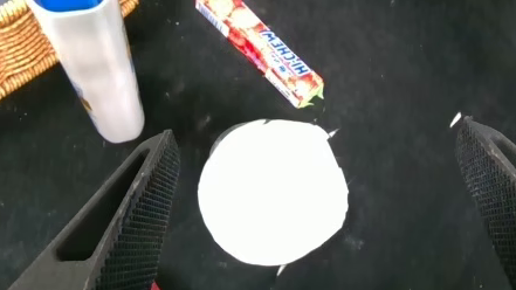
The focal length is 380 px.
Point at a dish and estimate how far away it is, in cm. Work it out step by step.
Location: (274, 190)
Endpoints: (202, 218), (341, 168)
Size in the image = √((341 − 202)² + (218 − 168)²) = 148 px
Real size ≈ 10.3 cm
Distance from the camera = focal length × real size ÷ size in the image = 380 × 10.3 ÷ 148 = 26.4 cm
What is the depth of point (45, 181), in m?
0.252
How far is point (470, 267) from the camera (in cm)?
31.2
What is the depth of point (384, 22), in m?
0.376
